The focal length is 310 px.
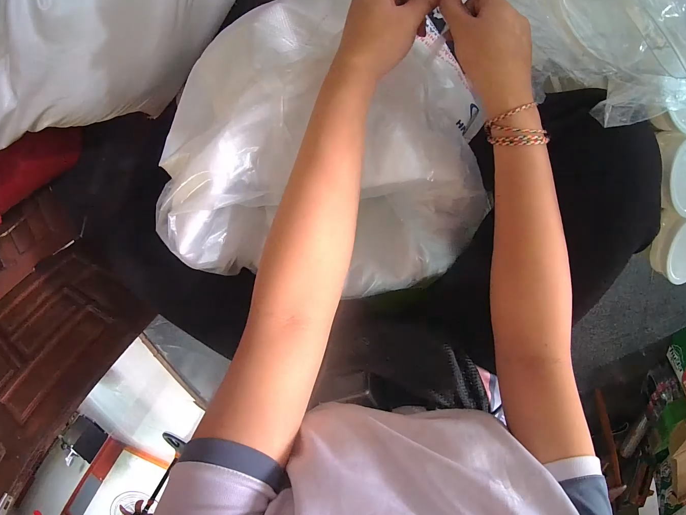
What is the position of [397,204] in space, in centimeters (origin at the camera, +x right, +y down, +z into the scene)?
(6.6, -6.4, 36.7)

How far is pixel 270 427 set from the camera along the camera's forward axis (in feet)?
0.61

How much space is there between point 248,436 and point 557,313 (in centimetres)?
25.0

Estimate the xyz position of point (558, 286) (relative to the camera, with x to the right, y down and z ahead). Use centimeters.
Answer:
(17.4, 2.1, 20.8)

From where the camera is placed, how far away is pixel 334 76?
8.64 inches

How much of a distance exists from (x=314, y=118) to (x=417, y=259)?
232 millimetres

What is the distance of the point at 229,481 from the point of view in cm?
14.6

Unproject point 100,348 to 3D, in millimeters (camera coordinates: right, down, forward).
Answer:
(-699, 252, 669)

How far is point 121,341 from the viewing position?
73.5 cm

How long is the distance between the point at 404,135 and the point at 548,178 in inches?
5.35

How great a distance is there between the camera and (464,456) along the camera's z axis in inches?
6.78

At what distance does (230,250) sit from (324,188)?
160mm

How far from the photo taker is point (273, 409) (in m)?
0.20

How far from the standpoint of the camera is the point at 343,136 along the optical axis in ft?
0.75

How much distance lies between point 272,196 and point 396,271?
0.20 m

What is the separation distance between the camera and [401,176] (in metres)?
0.28

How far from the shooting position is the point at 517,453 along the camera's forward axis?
0.541ft
